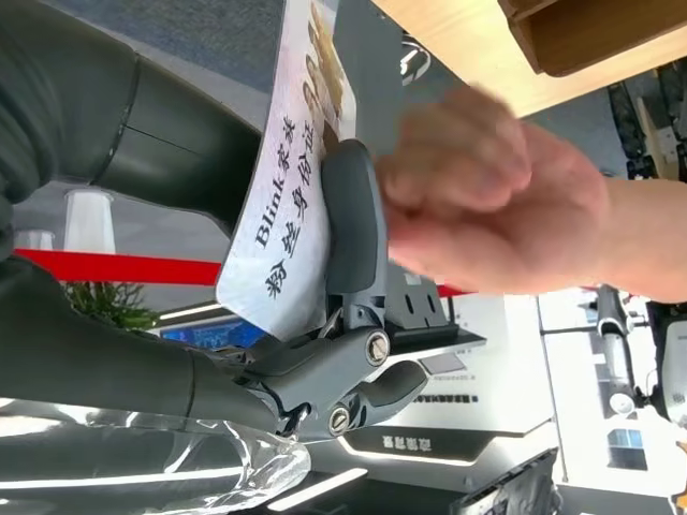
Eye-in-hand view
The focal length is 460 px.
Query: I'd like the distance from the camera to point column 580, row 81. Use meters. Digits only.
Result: 0.50
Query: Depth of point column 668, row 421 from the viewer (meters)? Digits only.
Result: 1.60
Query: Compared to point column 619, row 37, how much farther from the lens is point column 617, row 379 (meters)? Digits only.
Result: 1.52
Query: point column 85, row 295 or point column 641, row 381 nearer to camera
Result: point column 641, row 381
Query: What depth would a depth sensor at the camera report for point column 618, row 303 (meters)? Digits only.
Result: 1.75
